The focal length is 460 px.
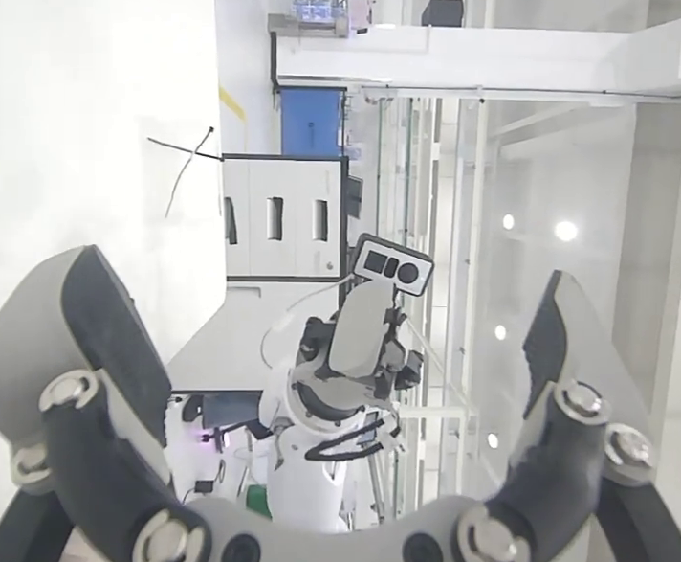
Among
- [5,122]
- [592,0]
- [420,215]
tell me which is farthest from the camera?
[420,215]

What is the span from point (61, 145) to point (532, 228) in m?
4.698

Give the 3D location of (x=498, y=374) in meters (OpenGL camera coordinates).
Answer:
(1.790, -1.042, -4.972)

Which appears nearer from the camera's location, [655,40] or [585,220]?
[655,40]

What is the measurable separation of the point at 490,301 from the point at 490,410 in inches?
49.25

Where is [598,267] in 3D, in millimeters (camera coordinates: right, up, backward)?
(2177, 127, -3654)

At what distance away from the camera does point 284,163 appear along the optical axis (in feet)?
3.774

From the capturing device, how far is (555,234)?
161.88 inches

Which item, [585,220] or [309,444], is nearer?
[309,444]

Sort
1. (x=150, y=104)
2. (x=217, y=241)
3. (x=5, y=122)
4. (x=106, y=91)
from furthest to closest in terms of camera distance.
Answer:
(x=217, y=241) > (x=150, y=104) > (x=106, y=91) > (x=5, y=122)

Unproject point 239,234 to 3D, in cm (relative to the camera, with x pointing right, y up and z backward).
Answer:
(-28.3, 13.3, -119.0)

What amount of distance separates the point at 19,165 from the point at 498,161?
526.4cm

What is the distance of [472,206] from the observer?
5.070 meters

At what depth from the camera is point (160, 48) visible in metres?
0.378

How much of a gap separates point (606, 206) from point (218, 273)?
3816mm

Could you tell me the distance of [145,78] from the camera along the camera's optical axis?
354mm

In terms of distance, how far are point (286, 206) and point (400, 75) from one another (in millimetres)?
3011

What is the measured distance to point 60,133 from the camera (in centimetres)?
24.2

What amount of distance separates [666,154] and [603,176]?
1.476ft

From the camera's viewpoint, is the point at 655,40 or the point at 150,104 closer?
the point at 150,104

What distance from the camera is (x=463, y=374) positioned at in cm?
541.3

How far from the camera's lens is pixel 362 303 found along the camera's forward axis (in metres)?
0.287

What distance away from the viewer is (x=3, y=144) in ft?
0.650
